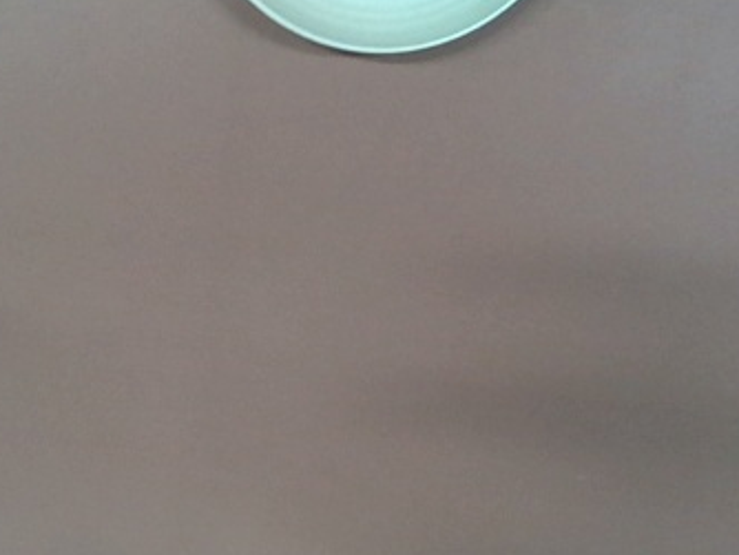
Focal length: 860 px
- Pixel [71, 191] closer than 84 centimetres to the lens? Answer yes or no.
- Yes.
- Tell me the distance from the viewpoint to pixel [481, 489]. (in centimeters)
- 61.4 centimetres.
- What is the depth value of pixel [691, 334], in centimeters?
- 59.0 centimetres.
